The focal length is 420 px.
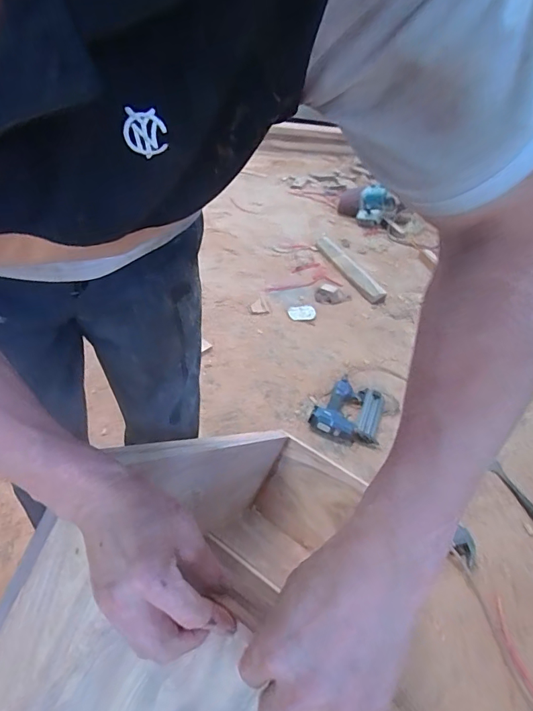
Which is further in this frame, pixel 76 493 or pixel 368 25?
pixel 76 493

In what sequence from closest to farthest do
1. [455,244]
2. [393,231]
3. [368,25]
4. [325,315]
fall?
1. [368,25]
2. [455,244]
3. [325,315]
4. [393,231]

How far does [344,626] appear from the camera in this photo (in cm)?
24.0

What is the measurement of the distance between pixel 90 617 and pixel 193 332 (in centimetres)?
37.7

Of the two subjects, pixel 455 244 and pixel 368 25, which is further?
pixel 455 244

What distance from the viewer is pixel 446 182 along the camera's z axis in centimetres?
22.1

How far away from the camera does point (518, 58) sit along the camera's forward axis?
0.202m

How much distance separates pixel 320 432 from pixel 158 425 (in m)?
0.679

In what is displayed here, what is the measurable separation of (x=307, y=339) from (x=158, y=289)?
112.4 cm

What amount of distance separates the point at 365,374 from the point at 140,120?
4.379 ft

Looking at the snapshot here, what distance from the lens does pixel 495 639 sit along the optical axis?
2.910 feet

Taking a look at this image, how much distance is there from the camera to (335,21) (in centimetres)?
19.3

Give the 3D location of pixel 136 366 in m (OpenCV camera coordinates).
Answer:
(-0.188, 0.016, 0.610)

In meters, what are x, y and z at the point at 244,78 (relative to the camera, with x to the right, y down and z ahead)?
(-0.010, -0.133, 0.206)

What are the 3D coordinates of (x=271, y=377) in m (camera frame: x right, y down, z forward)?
(0.017, 0.076, 1.446)

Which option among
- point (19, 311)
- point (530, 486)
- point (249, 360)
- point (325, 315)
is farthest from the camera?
point (325, 315)

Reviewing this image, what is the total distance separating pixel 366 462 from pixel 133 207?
43.18 inches

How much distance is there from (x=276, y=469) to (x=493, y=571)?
0.554 metres

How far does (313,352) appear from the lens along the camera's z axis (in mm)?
1582

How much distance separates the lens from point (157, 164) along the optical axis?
243 millimetres

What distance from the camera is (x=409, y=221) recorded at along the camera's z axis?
249.0 cm

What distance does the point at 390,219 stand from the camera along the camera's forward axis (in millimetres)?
2547
